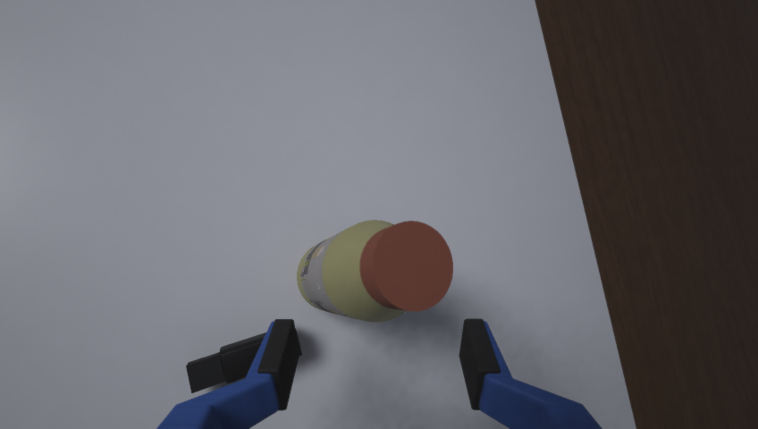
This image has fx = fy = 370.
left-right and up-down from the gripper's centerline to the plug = left by 2.9 inches / down by 1.5 inches
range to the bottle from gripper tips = 1.5 inches
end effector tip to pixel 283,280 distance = 3.6 inches
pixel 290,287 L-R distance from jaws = left by 2.0 inches
